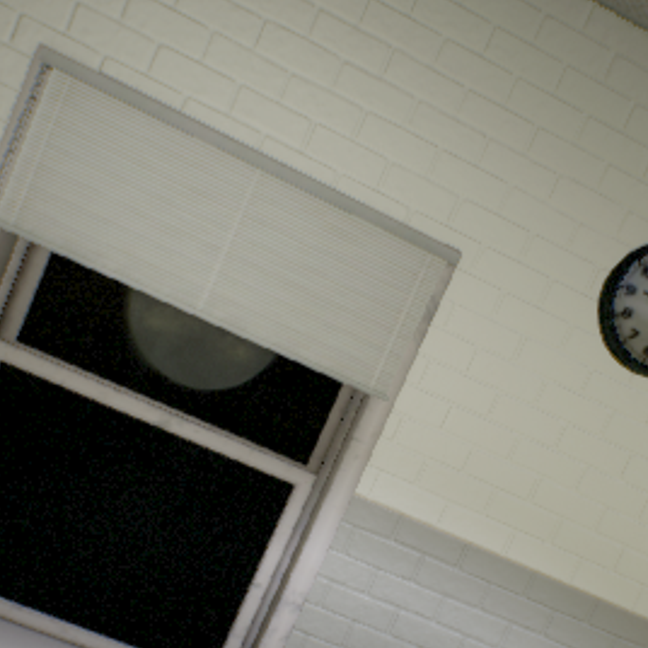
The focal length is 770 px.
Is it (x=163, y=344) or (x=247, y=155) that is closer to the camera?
(x=247, y=155)

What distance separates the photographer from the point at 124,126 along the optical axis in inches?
96.7

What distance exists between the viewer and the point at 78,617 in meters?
2.56

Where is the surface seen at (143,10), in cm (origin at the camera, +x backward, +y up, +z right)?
(-253, 87, -51)

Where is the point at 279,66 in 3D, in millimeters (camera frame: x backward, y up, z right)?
(-2530, 738, -118)

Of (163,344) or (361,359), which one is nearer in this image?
(361,359)

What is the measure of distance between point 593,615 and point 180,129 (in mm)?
2038

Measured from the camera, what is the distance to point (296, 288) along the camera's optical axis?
8.01ft

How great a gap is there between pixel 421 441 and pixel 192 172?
107cm

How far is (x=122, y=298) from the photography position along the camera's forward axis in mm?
2667

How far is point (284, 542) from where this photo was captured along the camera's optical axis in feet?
8.42

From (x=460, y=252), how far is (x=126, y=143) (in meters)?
1.04

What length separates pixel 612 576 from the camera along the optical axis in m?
2.47

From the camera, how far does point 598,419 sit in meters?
2.50

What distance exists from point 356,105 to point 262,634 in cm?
171

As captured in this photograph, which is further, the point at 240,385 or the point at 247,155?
the point at 240,385

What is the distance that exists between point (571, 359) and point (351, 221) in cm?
84

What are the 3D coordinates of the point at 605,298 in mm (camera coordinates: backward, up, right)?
(-2460, 70, 906)

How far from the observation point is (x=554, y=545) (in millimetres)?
2475

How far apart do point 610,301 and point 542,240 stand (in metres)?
0.29

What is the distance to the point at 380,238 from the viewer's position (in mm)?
2454
